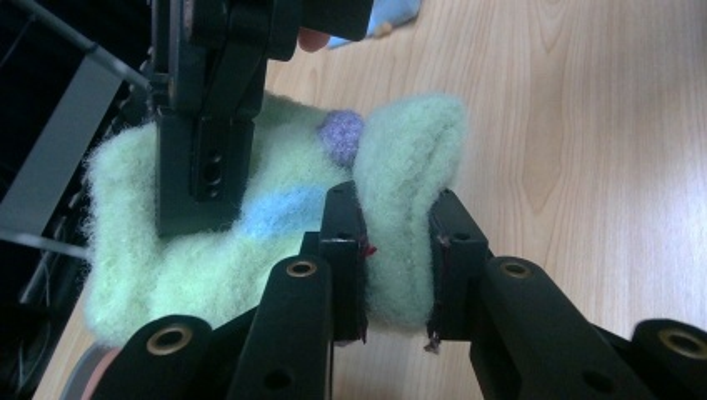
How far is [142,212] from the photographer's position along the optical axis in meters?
0.11

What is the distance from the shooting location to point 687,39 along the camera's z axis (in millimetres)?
227

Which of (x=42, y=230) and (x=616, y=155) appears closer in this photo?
(x=616, y=155)

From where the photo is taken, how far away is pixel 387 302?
7.8 centimetres

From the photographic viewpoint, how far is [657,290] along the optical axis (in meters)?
0.19

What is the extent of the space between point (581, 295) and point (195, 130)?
21.2 cm

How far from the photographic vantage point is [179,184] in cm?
9.3

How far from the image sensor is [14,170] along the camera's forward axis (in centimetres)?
131.4

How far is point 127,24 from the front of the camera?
1.74m

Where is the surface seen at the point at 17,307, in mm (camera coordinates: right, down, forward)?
(-1225, 391, 1312)

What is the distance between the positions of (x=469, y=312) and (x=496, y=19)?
0.30m

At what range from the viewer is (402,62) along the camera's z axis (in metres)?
0.33

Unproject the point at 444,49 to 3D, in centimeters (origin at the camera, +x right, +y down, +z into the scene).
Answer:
(7.9, -13.2, 31.5)

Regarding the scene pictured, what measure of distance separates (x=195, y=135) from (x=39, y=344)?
189.7cm

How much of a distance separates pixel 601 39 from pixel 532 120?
0.248 feet

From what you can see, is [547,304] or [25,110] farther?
[25,110]

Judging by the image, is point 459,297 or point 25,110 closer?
point 459,297

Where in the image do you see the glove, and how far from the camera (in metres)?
[404,200], 0.086 metres
